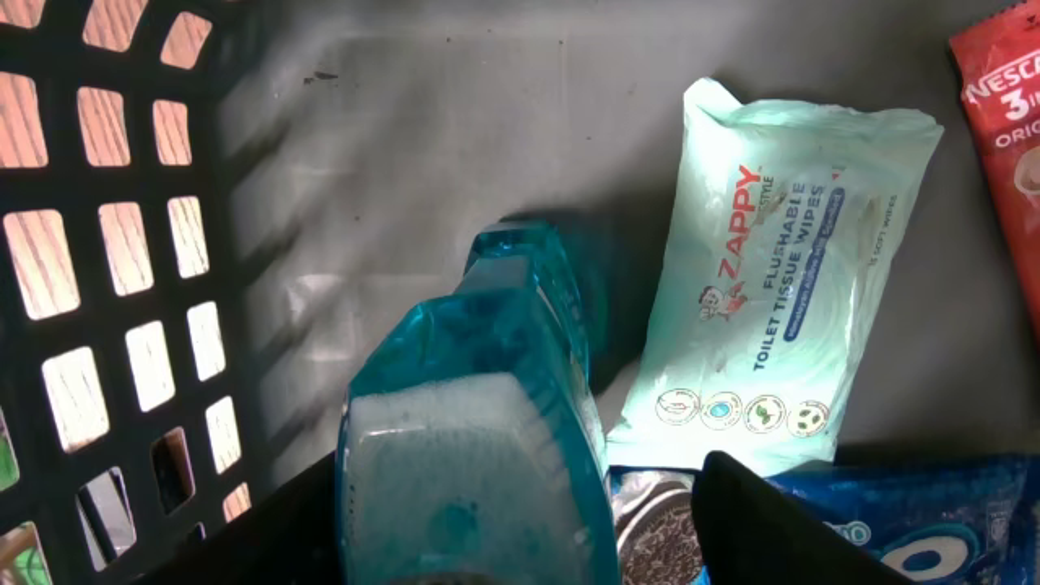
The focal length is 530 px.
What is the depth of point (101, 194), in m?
0.138
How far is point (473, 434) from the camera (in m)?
0.063
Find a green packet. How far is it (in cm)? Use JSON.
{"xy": [800, 171], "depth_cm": 15.2}
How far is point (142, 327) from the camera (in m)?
0.151
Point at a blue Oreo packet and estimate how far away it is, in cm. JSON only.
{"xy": [940, 519], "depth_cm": 17.8}
